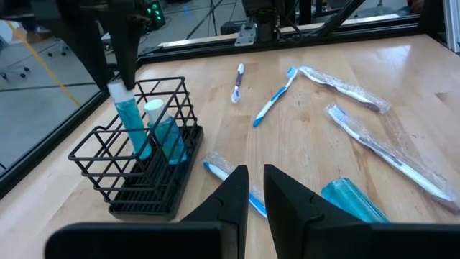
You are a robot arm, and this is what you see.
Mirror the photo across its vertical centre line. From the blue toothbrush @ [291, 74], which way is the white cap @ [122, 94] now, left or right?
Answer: right
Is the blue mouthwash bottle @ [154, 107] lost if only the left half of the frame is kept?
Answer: no
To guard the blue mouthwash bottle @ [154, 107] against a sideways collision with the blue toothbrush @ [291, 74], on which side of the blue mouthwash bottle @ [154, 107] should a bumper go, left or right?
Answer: right
